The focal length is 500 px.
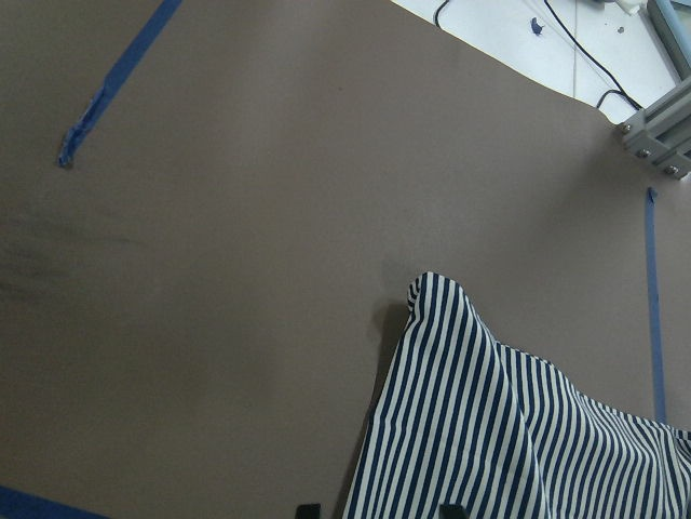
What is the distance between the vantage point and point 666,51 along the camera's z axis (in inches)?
30.91

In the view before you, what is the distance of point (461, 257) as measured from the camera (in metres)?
0.33

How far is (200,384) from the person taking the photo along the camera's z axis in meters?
0.24

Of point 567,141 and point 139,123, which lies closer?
point 139,123

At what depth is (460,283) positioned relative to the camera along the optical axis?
31.9 cm

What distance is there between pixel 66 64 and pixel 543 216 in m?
0.33

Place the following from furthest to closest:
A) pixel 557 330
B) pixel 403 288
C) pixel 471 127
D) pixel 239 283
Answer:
pixel 471 127
pixel 557 330
pixel 403 288
pixel 239 283

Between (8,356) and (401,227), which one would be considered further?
(401,227)

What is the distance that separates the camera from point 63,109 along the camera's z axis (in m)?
0.27

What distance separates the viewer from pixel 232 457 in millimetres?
230

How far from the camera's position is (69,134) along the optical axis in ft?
0.86

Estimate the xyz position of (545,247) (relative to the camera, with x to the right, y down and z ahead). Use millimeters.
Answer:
(143, -11, 359)

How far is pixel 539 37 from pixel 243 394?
0.64m

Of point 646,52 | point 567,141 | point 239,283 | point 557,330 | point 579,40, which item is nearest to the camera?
point 239,283

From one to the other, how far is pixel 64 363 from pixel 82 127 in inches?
4.99

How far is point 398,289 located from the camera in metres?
0.30

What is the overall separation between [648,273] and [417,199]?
20.2 cm

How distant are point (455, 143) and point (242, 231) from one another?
179 mm

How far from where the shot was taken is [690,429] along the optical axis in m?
0.34

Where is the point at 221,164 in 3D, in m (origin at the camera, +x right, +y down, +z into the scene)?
(-0.071, -0.056, 0.289)

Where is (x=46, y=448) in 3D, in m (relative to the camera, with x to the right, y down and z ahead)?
(-0.123, 0.076, 0.206)

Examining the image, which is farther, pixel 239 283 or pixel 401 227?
pixel 401 227

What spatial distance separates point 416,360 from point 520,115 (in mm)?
241
